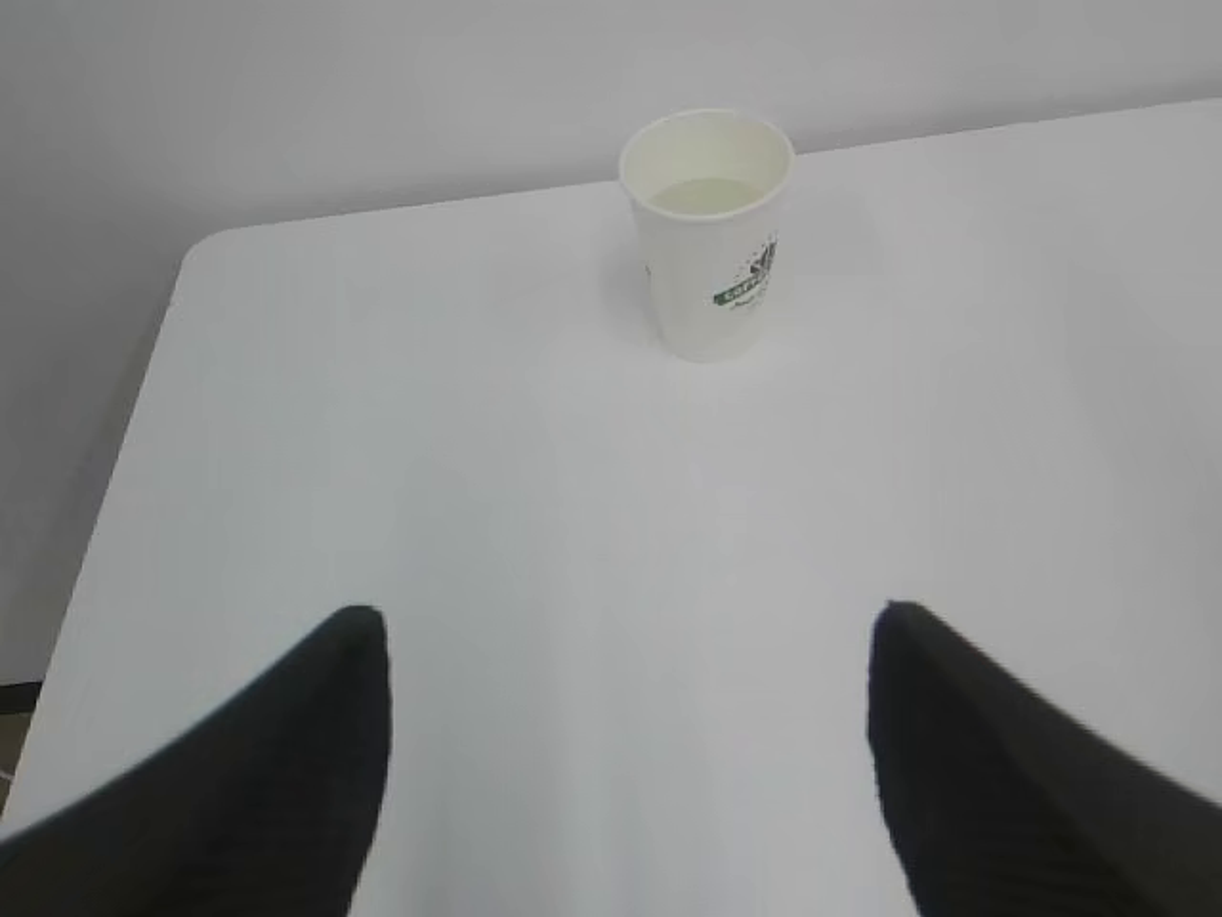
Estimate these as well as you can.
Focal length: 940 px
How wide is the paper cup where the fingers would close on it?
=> about 7.5 cm
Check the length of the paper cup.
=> about 13.0 cm
